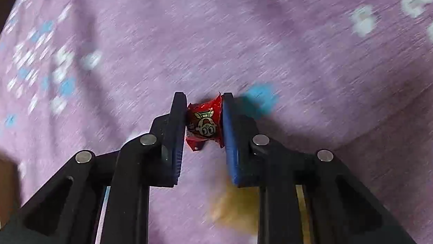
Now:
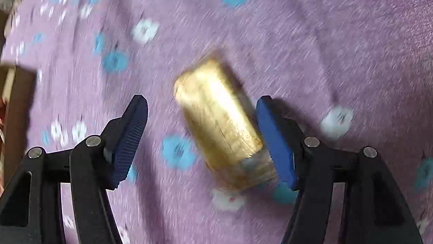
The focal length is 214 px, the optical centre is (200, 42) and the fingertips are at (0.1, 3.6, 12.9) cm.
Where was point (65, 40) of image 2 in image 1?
[42, 136]
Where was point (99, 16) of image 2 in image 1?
[78, 118]
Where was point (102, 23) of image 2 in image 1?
[82, 127]
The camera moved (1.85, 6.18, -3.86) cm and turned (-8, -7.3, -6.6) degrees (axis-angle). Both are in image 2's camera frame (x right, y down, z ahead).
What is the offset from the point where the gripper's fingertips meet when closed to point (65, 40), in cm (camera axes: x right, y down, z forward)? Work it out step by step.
Match in image 1: (42, 136)
Lens distortion: too large to triangulate
Depth ≈ 24.2 cm
Right of the camera ≈ -18.0 cm
Down from the camera ≈ -0.3 cm
Offset = (right, down, depth) - fingertips = (-18.0, -0.3, 24.2) - (0.1, 3.6, 12.9) = (-18.1, -3.9, 11.3) cm
Is that point where the fingertips would close? no
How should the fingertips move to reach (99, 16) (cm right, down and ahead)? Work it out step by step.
Match in image 1: (78, 118)
Lens distortion: too large to triangulate
Depth ≈ 21.0 cm
Right of the camera ≈ -10.9 cm
Down from the camera ≈ -2.8 cm
Offset = (right, down, depth) - fingertips = (-10.9, -2.8, 21.0) - (0.1, 3.6, 12.9) = (-11.0, -6.4, 8.1) cm
Is that point where the fingertips would close? no
